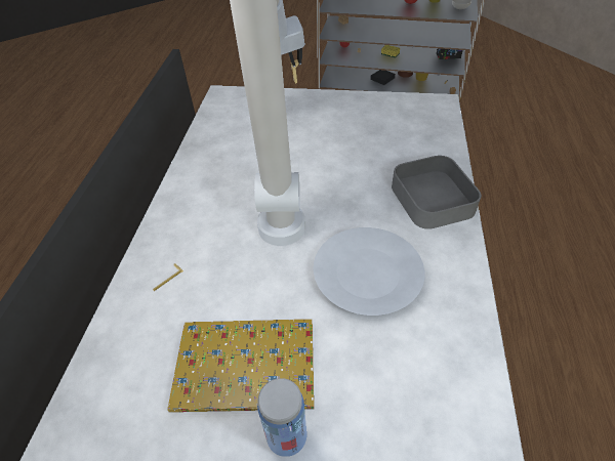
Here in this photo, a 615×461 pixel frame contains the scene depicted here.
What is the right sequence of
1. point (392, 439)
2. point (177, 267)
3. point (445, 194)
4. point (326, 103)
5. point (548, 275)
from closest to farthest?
point (392, 439) → point (177, 267) → point (445, 194) → point (326, 103) → point (548, 275)

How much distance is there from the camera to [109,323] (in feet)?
2.779

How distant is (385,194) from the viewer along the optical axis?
1062 millimetres

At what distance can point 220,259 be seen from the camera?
94.3 centimetres

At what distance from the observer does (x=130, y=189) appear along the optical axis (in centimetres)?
112.5

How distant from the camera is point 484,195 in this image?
203.7cm

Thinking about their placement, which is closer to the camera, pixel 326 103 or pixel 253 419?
pixel 253 419

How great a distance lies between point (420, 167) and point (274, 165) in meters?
0.431

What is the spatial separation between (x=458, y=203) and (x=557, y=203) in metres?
1.219

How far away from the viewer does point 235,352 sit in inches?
30.95

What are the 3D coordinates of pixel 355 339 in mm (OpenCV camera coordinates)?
(85, 195, 809)

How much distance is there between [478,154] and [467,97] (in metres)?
0.515

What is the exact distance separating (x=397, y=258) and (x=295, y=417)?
1.414 ft

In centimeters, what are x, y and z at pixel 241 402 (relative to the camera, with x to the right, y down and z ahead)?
(-10.7, 27.7, 72.7)

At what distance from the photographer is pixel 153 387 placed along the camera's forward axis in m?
0.759

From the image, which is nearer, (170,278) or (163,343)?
(163,343)

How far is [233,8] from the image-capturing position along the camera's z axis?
58.8 cm
